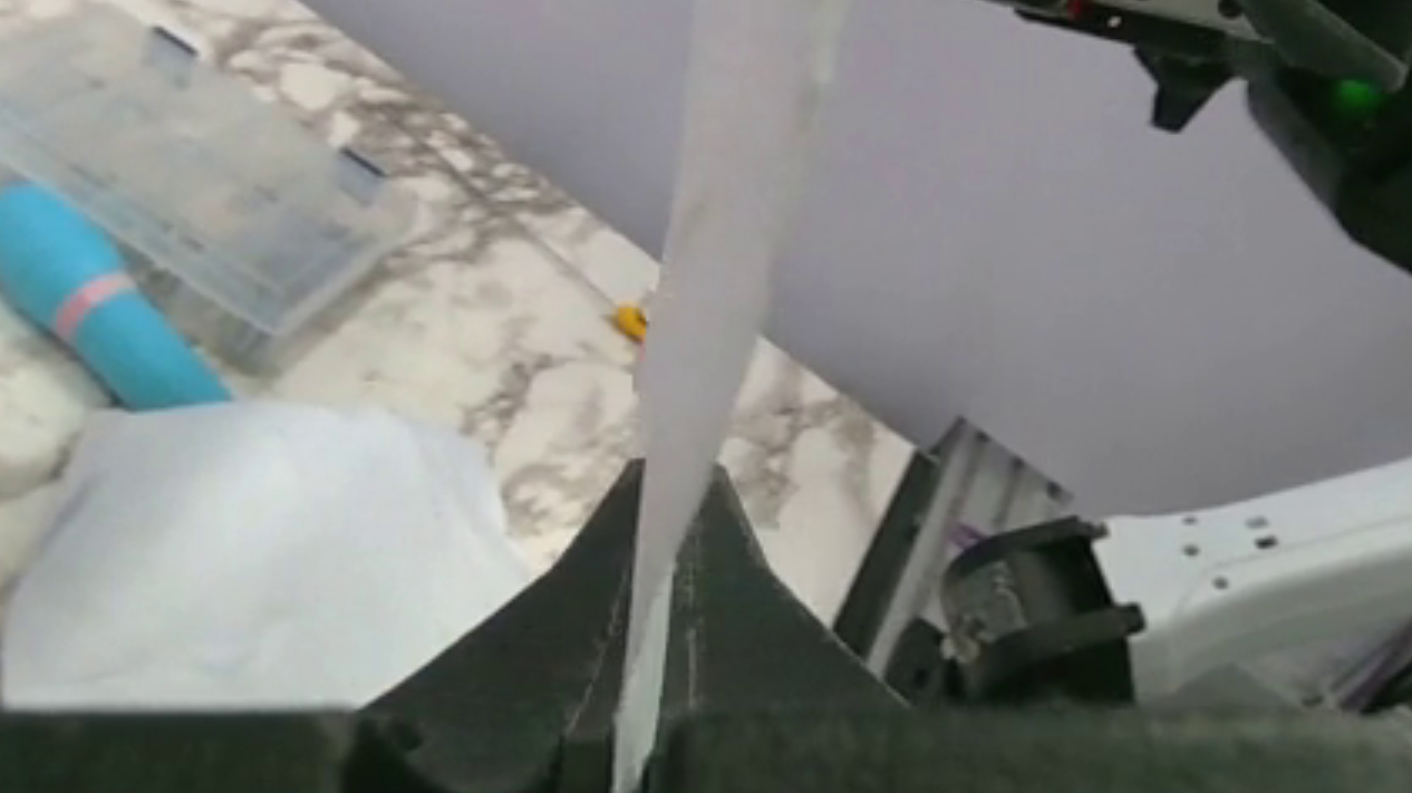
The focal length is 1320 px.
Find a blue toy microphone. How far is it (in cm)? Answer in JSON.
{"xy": [61, 272], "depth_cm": 54.2}
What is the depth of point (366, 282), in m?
0.691
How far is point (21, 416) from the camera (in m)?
0.522
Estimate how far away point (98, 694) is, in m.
0.445
